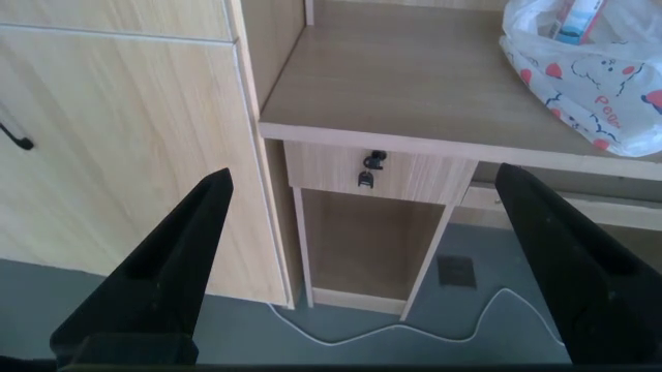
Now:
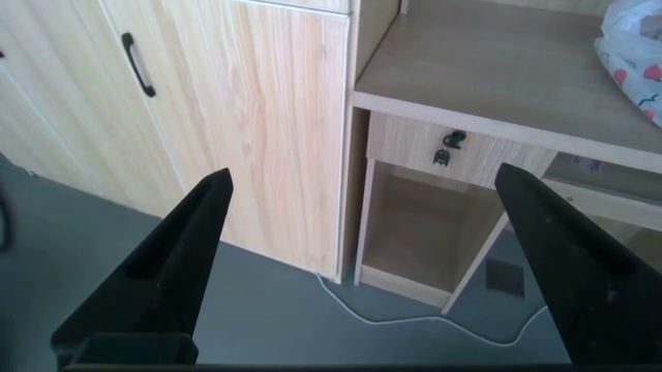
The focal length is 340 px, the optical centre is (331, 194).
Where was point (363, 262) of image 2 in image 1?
[313, 286]
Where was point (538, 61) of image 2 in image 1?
[449, 65]
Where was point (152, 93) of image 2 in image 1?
[29, 145]
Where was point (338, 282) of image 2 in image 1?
[292, 308]
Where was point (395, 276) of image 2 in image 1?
[348, 293]
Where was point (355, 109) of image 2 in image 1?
[266, 140]
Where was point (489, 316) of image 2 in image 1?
[446, 314]
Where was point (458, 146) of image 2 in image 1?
[380, 166]
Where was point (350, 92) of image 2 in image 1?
[256, 124]
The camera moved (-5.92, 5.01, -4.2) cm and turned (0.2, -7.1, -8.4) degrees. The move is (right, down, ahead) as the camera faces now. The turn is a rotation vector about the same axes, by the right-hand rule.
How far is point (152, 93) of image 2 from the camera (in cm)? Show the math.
Match in image 1: (29, 145)
Lens distortion: small
Without the rotation = (29, 145) rotated by (-0.2, 7.1, 8.4) degrees = (106, 114)
Disparity in x = 106 - 152 = -46 px
Pixels from centre = 106 - 331 = -225 px
Depth = (focal length * move right - pixels from centre * move ahead) / disparity = (340 * (-5.92) - (-225) * (-4.2)) / (-46) = (-2012.8 - 945) / (-46) = -2957.8 / (-46) = 64.3 cm
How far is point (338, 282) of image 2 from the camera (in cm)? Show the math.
Match in image 1: (292, 308)
Lens distortion: small
Without the rotation = (292, 308) rotated by (-0.2, 7.1, 8.4) degrees = (318, 304)
Disparity in y = 304 - 282 = 22 px
Pixels from centre = 304 - 194 = 110 px
Depth = (focal length * move down - pixels from centre * move ahead) / disparity = (340 * 5.01 - 110 * (-4.2)) / 22 = (1703.4 - (-462)) / 22 = 2165.4 / 22 = 98.4 cm
